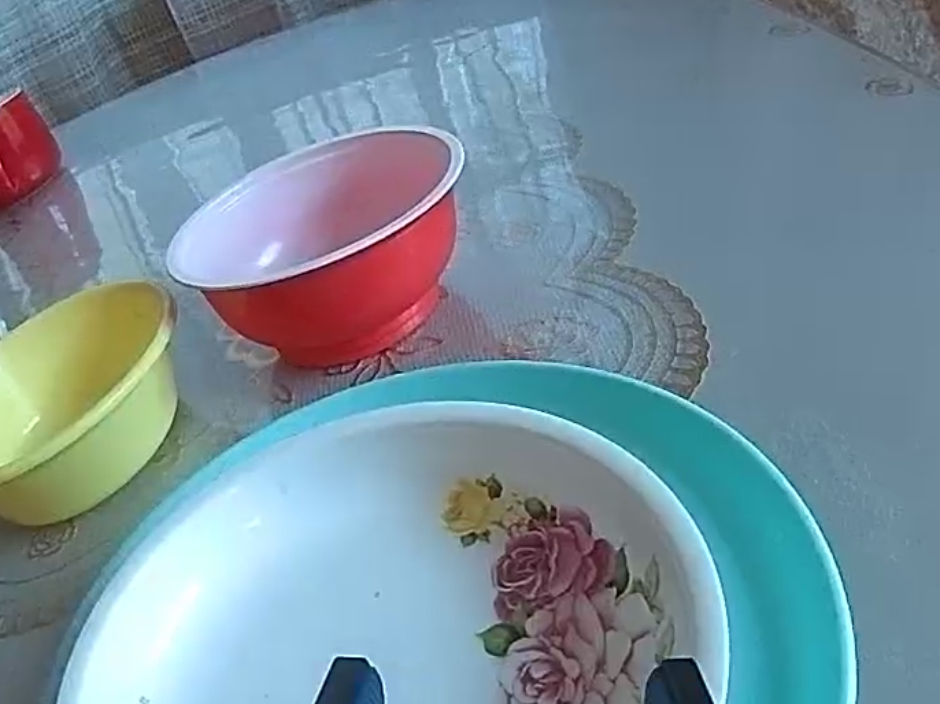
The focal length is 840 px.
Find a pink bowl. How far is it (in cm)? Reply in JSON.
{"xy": [359, 267], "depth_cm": 25.8}
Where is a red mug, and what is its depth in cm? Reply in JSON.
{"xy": [0, 144], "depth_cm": 57.5}
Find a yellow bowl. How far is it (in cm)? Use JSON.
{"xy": [23, 397], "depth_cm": 31.1}
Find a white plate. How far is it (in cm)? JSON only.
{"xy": [503, 559], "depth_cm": 20.7}
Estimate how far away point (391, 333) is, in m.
0.30
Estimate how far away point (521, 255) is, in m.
0.33
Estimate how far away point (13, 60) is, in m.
0.94
